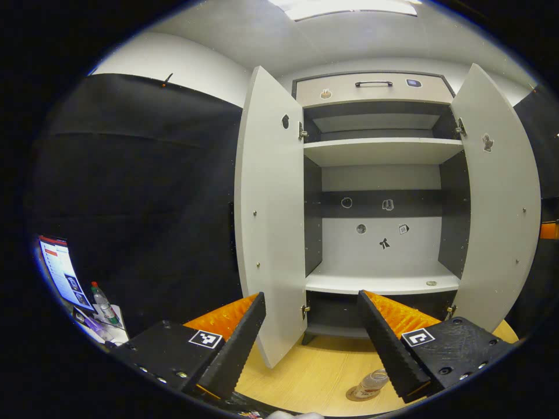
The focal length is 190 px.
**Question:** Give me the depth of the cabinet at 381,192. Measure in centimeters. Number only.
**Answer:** 59.6

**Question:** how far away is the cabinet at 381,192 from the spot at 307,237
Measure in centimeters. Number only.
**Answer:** 32.7

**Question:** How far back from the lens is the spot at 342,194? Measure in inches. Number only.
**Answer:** 25.8

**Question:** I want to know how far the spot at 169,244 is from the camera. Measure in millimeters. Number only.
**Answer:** 751

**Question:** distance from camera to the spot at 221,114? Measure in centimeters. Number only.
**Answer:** 90.2

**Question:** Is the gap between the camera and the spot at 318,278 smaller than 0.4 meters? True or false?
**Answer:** false

